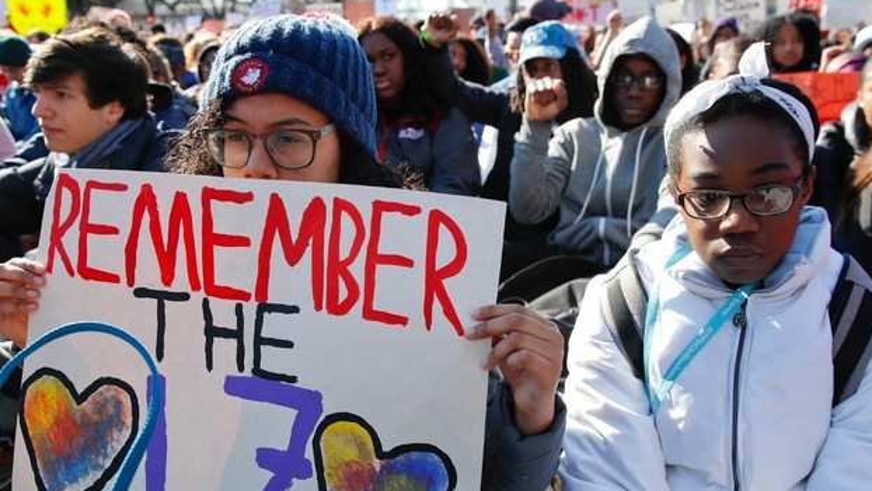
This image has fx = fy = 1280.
How long does the black framed eyeglasses at pixel (749,201) measure from end to end?
Options: 14 cm | 8 cm
=> 14 cm
i need the depth for the black framed eyeglasses at pixel (749,201)
Options: 152 cm | 314 cm | 452 cm | 219 cm
=> 152 cm
Give me the range from the camera to the zipper on jacket at pixel (739,361).
Options: 79 cm | 150 cm | 22 cm | 41 cm
=> 150 cm
